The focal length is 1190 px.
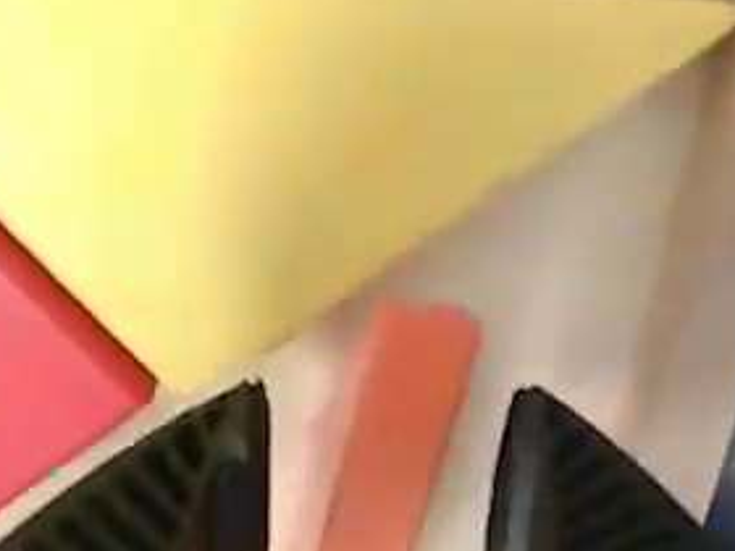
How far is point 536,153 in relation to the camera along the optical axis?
115 mm

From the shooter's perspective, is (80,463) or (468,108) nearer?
(468,108)

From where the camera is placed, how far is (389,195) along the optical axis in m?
0.12

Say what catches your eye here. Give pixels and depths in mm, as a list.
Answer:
- yellow triangle (190, 106): 112 mm

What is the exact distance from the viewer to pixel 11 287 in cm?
12.2

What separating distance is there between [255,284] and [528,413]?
3.0 cm

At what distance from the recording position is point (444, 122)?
11.3cm

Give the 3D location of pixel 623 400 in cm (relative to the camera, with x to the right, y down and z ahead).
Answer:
(2.9, 1.4, 13.7)

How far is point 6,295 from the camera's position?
12.3cm

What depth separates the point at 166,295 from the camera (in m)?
0.12

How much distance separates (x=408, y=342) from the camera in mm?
132

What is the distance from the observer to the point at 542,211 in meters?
0.13

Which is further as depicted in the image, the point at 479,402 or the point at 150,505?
the point at 479,402

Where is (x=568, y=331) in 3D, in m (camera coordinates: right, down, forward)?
(0.022, 0.006, 0.133)

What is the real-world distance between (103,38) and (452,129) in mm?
34

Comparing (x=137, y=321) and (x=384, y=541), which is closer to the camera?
(x=137, y=321)

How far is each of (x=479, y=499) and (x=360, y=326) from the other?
28 mm
